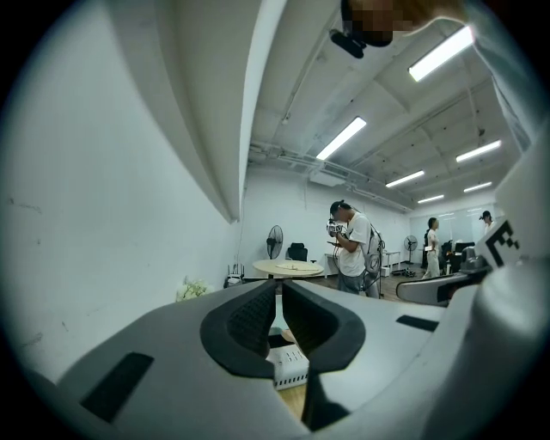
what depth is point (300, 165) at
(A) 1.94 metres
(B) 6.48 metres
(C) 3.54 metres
(C)
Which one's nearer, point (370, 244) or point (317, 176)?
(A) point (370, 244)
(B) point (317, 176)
(A)
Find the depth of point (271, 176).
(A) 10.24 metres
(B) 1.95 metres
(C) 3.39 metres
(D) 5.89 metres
(C)
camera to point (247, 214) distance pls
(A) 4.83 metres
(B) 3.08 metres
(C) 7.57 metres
(B)
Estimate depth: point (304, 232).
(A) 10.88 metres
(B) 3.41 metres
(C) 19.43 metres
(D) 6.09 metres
(B)
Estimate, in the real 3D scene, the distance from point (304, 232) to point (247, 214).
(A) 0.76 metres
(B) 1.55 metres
(B)
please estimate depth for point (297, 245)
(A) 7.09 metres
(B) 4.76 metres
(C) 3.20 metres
(C)
